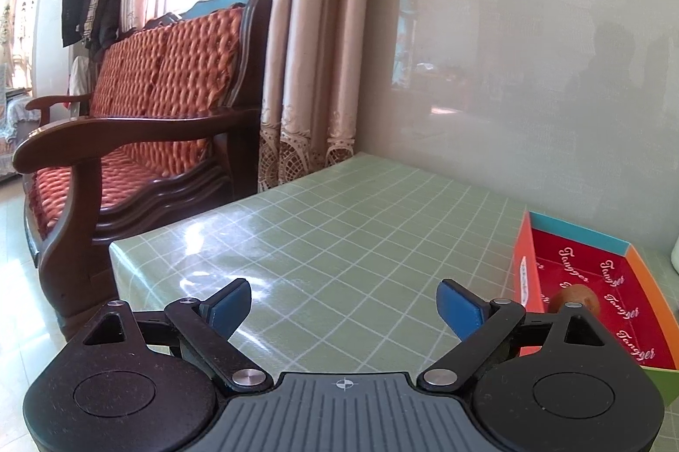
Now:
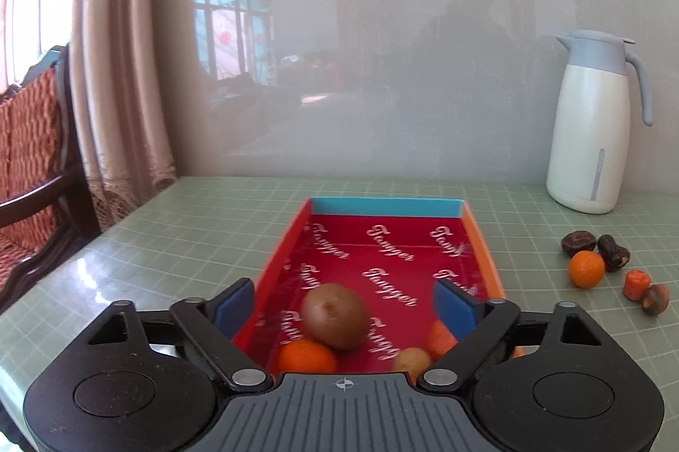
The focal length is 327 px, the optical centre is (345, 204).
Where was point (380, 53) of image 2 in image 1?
[575, 100]
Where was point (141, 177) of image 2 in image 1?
[316, 139]
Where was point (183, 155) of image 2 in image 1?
[364, 132]
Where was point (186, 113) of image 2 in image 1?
[379, 94]
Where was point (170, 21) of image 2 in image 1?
[382, 4]
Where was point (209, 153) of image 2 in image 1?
[393, 138]
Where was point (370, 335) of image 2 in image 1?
hidden
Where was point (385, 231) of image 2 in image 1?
[571, 253]
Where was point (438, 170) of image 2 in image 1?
[594, 216]
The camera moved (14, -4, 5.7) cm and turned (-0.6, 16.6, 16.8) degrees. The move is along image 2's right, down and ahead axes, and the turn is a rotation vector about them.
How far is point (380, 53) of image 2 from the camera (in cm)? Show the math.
Match in image 1: (575, 100)
Lens distortion: too large to triangulate
Depth: about 48.8 cm
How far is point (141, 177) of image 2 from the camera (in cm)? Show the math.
Match in image 1: (316, 139)
Lens distortion: too large to triangulate
Depth: about 59.4 cm
